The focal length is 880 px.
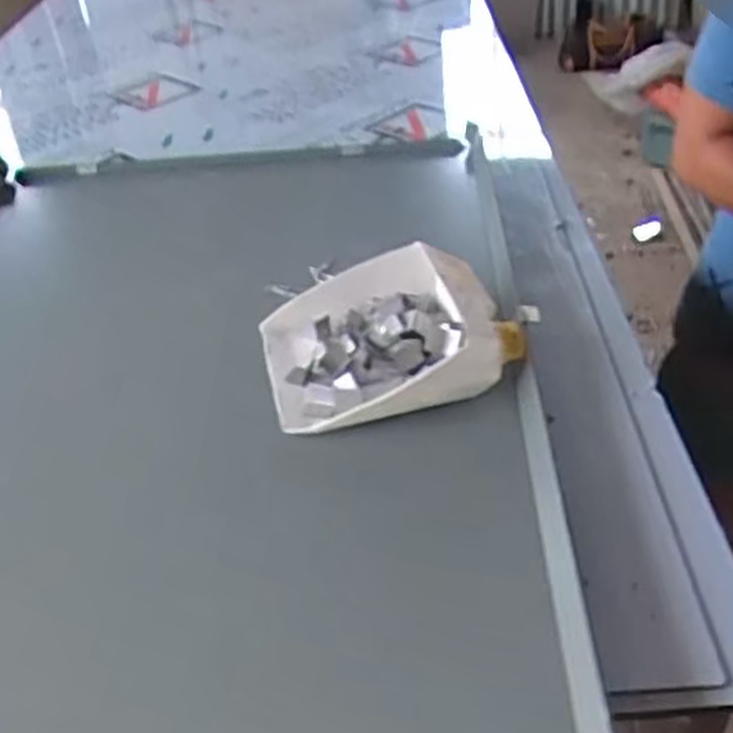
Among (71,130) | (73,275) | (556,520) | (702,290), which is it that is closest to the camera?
(556,520)

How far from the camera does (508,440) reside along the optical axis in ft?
2.96

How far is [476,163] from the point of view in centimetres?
135.8

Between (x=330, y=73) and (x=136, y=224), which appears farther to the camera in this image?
(x=330, y=73)

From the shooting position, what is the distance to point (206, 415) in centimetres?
93.6

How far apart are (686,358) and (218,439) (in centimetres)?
74.8

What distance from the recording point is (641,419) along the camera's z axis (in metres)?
0.96

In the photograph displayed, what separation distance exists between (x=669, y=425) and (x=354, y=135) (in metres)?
0.81

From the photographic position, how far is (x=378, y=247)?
152.1 cm

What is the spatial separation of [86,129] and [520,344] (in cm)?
115.2

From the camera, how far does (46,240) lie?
4.654 ft

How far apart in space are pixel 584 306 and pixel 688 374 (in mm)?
321

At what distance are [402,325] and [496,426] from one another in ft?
0.52

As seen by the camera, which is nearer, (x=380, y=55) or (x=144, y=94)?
(x=144, y=94)

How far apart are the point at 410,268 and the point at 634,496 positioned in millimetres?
370

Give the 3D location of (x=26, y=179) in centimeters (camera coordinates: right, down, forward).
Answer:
(-54.9, -30.3, 142.3)

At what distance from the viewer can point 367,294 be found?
104.8 cm

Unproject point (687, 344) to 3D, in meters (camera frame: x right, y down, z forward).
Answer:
(0.485, -0.033, 1.318)

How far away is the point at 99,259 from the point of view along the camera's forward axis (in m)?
1.42

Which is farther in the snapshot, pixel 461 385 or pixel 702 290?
pixel 702 290

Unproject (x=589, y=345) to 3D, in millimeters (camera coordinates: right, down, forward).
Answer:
(261, -24, 1023)

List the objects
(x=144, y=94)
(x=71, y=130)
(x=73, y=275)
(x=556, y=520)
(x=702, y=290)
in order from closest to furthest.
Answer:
(x=556, y=520)
(x=702, y=290)
(x=73, y=275)
(x=144, y=94)
(x=71, y=130)

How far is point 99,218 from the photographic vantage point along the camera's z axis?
4.747ft
